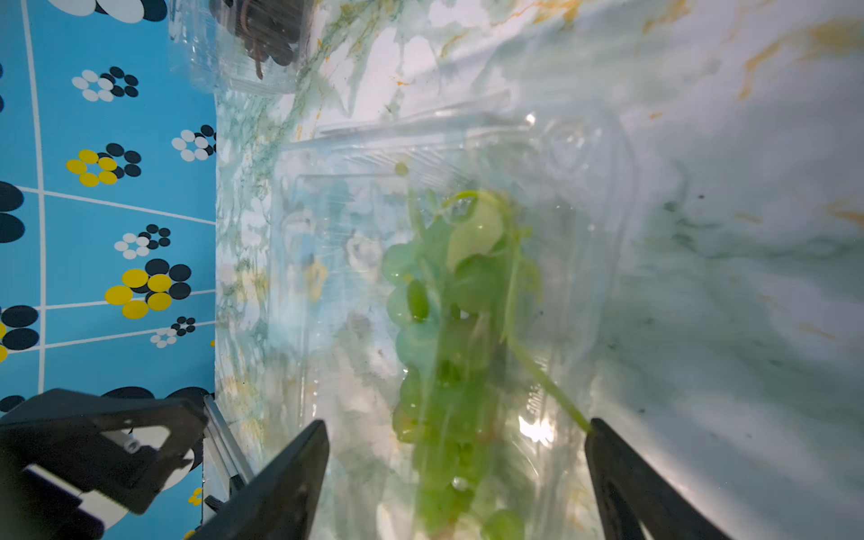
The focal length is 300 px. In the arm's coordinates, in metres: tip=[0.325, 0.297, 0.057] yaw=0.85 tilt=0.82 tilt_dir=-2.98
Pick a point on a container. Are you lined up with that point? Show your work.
Container: at (463, 188)
Spot straight below the gripper: (520, 391)
Gap right in the image ~ -0.029 m
Gap up in the image ~ 0.088 m
Image right, in the arm's axes = (cos(yaw), sin(yaw)) = (cos(0.85), sin(0.85)) = (0.660, 0.751)
Image up, in the arm's axes = (-sin(yaw), cos(yaw)) = (-0.751, 0.660)
Move = gap right * image right + gap up * image up = -0.029 * (0.660, 0.751) + 0.088 * (-0.751, 0.660) = (-0.085, 0.036) m
New position = tip + move = (0.325, 0.297) + (-0.085, 0.036) = (0.240, 0.333) m
Length of the move = sqrt((-0.085)**2 + 0.036**2) = 0.092 m
Lined up (within 0.02 m)? 0.092 >= 0.02, so no
